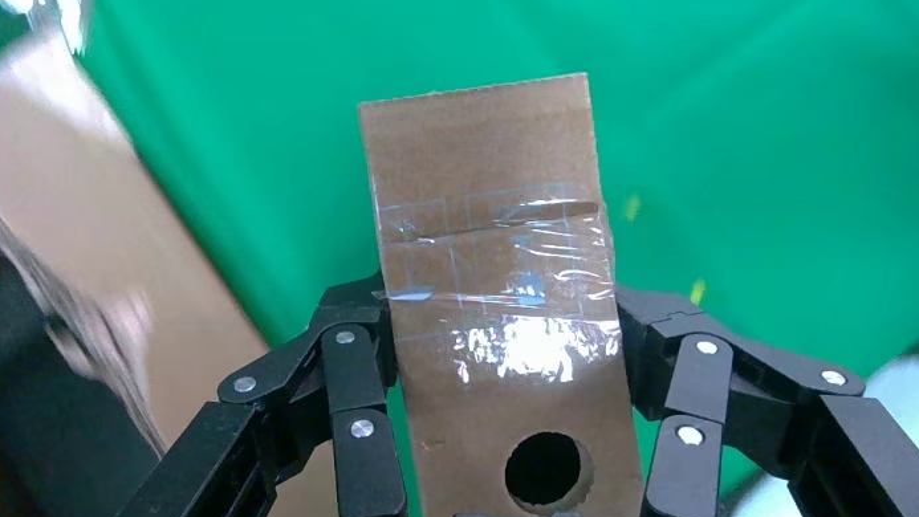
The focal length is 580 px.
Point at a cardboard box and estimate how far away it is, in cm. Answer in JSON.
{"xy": [482, 155], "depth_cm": 13.3}
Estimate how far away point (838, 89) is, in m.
0.46
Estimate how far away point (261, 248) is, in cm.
41.8
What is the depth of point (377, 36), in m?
0.43
